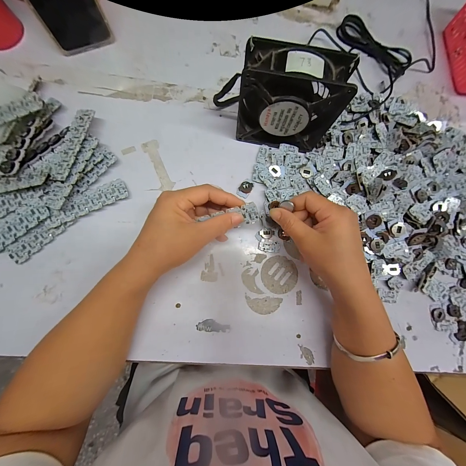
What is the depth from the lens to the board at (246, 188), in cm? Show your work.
Opposite edges: (251, 181), (240, 197)
Real span parallel to the image plane ≈ 2.8 cm
Span in the image = √((251 - 240)² + (197 - 181)²) = 19 px
Focal length ≈ 200 px
Depth = focal length × real span / span in the image = 200 × 2.8 / 19 = 29.5 cm
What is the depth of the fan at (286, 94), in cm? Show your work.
Opposite edges: (223, 86), (346, 107)
Real span parallel to the image plane ≈ 16.2 cm
Span in the image = √((346 - 223)² + (107 - 86)²) = 125 px
Depth = focal length × real span / span in the image = 200 × 16.2 / 125 = 25.9 cm
